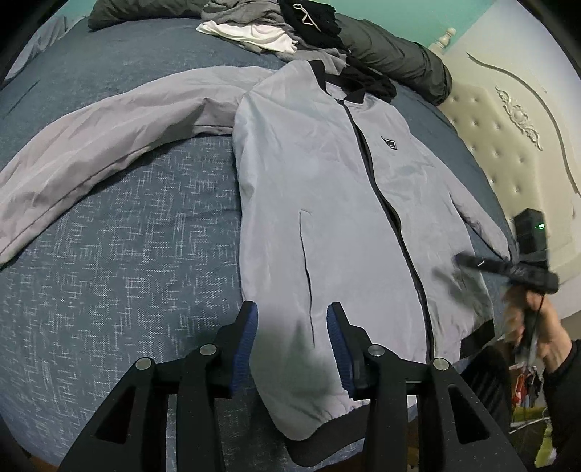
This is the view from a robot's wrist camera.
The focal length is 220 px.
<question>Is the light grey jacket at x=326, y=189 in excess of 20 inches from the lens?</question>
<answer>Nope.</answer>
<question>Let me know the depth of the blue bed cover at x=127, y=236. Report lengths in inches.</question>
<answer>6.3 inches.</answer>
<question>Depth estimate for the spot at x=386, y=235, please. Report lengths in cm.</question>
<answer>26.8 centimetres.</answer>
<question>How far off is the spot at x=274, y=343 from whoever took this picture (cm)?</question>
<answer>16.0 centimetres.</answer>
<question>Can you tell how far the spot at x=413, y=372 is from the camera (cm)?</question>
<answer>6.5 centimetres.</answer>
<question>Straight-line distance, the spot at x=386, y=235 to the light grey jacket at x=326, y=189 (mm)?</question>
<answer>97 millimetres.</answer>
